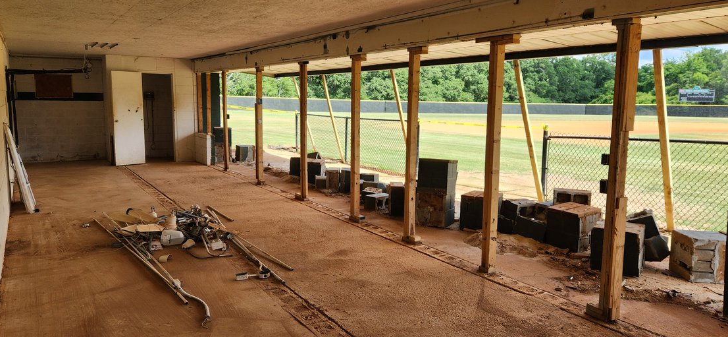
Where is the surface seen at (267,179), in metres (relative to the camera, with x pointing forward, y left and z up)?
(11.29, 2.24, -0.26)

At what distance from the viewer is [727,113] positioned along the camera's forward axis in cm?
2043

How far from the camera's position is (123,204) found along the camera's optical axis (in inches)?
329

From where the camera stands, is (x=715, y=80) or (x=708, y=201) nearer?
(x=708, y=201)

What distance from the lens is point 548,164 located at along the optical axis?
14.6m

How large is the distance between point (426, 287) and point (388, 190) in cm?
332

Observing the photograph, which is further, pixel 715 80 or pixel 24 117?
pixel 715 80

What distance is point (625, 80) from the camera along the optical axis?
151 inches

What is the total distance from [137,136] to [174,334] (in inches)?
426

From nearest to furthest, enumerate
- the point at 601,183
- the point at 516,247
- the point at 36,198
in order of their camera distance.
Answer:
the point at 601,183 < the point at 516,247 < the point at 36,198

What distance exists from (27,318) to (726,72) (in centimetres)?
2051

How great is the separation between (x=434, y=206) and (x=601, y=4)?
3.84m

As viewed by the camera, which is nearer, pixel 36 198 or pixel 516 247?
pixel 516 247

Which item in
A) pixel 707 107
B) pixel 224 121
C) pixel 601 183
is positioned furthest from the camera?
pixel 707 107

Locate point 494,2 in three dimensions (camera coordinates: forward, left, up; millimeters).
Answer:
(4752, -1276, 1621)

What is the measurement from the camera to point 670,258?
5.24 metres

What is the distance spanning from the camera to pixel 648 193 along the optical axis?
10739 mm

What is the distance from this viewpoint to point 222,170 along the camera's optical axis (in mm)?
12546

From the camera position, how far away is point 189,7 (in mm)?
5627

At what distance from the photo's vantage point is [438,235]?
6.74m

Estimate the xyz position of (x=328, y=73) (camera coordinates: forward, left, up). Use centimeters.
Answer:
(1247, 92, 243)

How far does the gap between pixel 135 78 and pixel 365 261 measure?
33.2 feet

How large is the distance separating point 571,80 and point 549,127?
4.35 m
